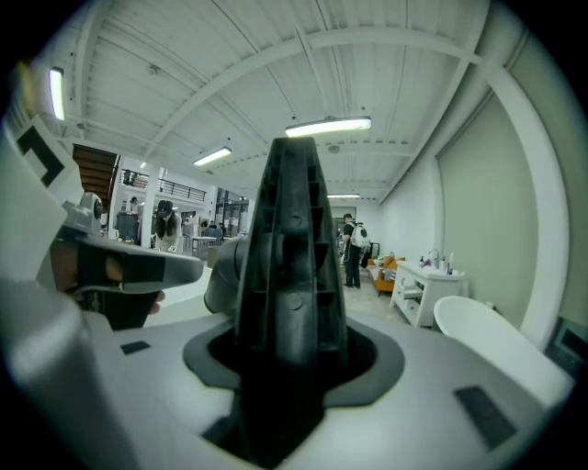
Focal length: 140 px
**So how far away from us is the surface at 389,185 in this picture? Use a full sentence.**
Measured from the camera, the surface at 389,185 is 3.65m away.

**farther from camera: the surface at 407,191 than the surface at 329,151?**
yes

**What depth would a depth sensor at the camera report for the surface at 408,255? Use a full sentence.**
From the lens, the surface at 408,255 is about 2.52m away.

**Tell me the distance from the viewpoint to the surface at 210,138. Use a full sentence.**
The surface at 210,138 is at a depth of 2.21m.

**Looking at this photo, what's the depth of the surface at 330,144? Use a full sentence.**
The estimated depth of the surface at 330,144 from the camera is 2.43m.

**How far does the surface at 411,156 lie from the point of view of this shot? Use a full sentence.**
The estimated depth of the surface at 411,156 from the camera is 1.96m.

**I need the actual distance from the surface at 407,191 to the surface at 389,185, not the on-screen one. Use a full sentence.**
In the real scene, the surface at 407,191 and the surface at 389,185 are separated by 1.13m, point to point.

